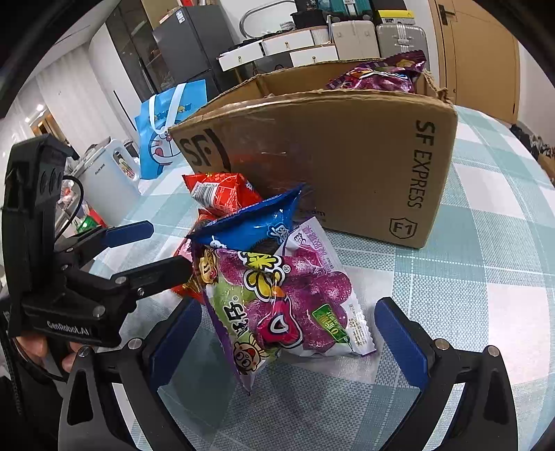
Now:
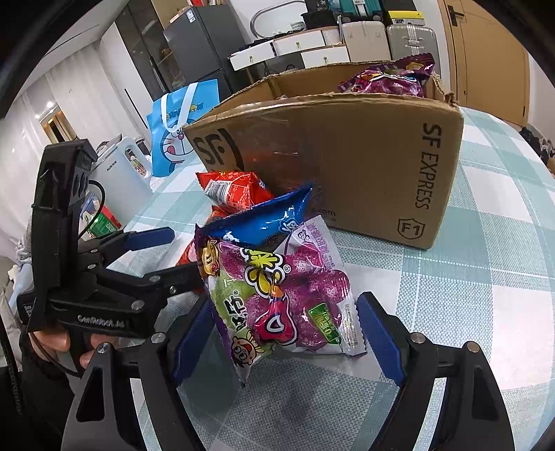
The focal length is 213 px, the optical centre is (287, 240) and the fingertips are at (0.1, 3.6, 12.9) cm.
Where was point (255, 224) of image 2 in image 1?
[244, 229]
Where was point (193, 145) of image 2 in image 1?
[180, 147]
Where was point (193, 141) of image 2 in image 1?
[179, 142]
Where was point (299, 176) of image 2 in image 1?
[288, 177]
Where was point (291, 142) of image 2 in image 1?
[279, 142]
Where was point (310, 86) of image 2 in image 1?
[299, 84]
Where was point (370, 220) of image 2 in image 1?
[360, 220]
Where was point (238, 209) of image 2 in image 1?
[226, 212]
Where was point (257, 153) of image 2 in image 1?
[244, 154]
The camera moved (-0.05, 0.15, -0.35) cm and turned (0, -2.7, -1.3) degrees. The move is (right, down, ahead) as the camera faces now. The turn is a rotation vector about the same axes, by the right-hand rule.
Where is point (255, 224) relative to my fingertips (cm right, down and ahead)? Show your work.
Same point in image 1: (244, 229)
Lens distortion: small
Without the rotation = (244, 229) rotated by (0, 2.7, 1.3) degrees = (255, 228)
Parallax in y = 228 - 224 = 4 px, too small to triangulate
Depth ≈ 11.1 cm
Right of the camera = (x - centre x) * depth / focal length = (255 - 287) * 11.1 / 213 = -1.7 cm
Down from the camera = (y - centre y) * depth / focal length = (224 - 240) * 11.1 / 213 = -0.8 cm
Offset = (right, down, depth) - fingertips = (-1.7, -0.8, 11.1) - (0.1, 3.6, 12.9) = (-1.8, -4.4, -1.8) cm
If I closed now, would that point be between the fingertips? no
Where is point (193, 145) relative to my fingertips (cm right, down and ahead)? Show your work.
Same point in image 1: (180, 147)
Lens distortion: too large to triangulate
Depth ≈ 16.4 cm
Right of the camera ≈ -8.4 cm
Down from the camera ≈ -8.5 cm
Offset = (right, down, depth) - fingertips = (-8.4, -8.5, 16.4) - (0.1, 3.6, 12.9) = (-8.5, -12.1, 3.5) cm
If I closed now, would that point be between the fingertips? no
